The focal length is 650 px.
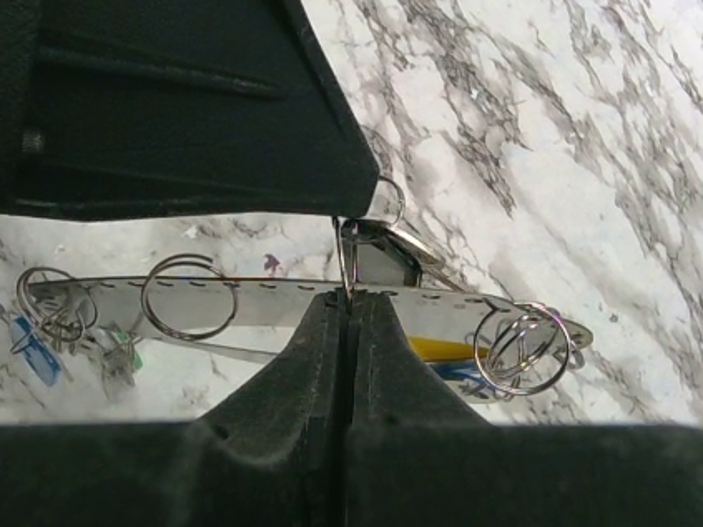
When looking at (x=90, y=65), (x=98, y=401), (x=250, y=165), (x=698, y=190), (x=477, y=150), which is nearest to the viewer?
(x=90, y=65)

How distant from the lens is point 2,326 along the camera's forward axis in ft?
1.02

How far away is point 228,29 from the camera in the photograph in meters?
0.11

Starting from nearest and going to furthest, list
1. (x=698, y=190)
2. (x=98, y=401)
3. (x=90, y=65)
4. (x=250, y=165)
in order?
(x=90, y=65) → (x=250, y=165) → (x=98, y=401) → (x=698, y=190)

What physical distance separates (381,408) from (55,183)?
64 millimetres

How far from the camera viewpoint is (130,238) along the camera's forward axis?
342mm

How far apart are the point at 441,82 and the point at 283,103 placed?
1.117 ft

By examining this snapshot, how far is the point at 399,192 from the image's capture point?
408 millimetres

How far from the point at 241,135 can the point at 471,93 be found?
35.7 cm

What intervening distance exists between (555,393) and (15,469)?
16.37 inches

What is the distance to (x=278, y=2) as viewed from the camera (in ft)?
0.37

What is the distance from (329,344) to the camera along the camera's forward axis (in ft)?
0.35

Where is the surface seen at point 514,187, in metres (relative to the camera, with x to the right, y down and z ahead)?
(0.113, -0.053, 0.444)

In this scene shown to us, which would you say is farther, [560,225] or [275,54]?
[560,225]

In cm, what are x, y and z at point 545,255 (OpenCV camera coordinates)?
(13.3, -0.6, 44.0)

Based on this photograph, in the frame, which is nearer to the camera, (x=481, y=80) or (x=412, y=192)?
(x=412, y=192)

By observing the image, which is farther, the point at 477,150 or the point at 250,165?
the point at 477,150

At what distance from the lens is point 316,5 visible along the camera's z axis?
0.42m

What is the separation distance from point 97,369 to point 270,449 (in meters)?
0.28

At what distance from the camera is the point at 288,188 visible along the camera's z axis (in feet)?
0.43

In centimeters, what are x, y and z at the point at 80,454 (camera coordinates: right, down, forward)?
(-1.3, 0.9, 3.3)

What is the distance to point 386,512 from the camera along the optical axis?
0.101ft

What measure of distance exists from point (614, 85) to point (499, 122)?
128 mm
